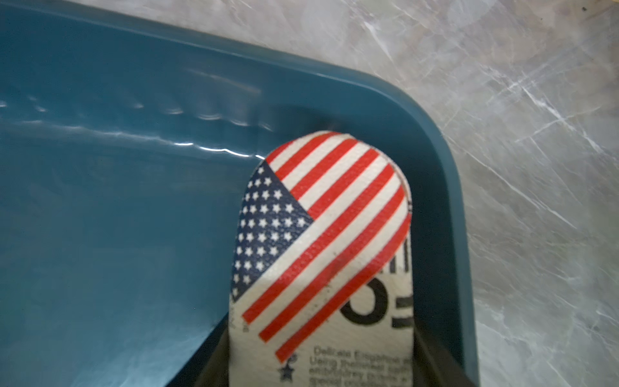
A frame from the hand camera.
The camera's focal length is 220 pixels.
How far is the dark teal storage box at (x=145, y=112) from where the fingertips are? A rough figure will do. Tell me briefly. I estimate 13 cm.
